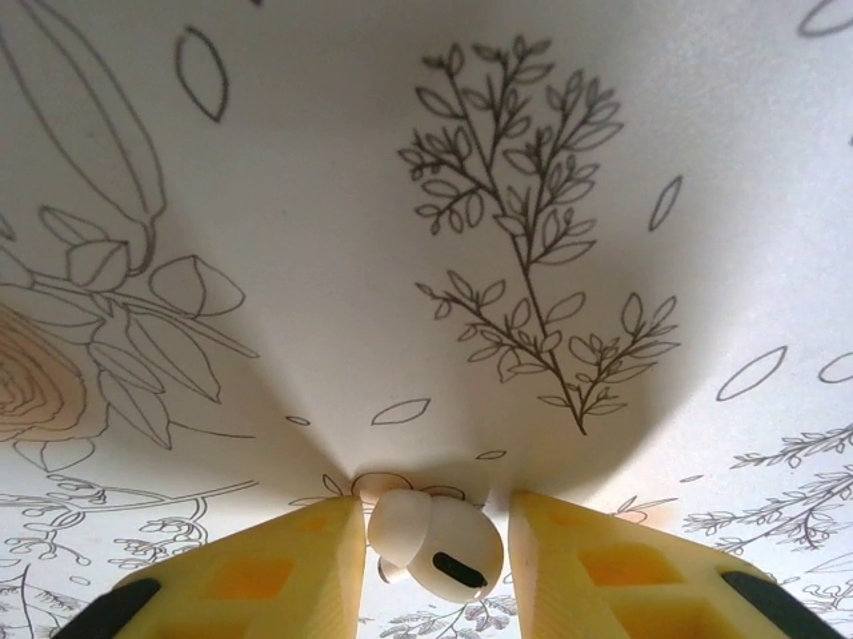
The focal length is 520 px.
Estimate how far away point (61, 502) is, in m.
0.096
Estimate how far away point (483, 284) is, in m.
0.055
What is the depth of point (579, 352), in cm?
6.2
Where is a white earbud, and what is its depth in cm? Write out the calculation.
Location: (440, 539)
Edges: (368, 524), (501, 564)
Apparent size = √((501 − 368)² + (564 − 524)²) = 139 px
Actual size ≈ 2.3 cm
Distance from the camera = focal length × actual size / apparent size = 520 × 2.3 / 139 = 8.6 cm
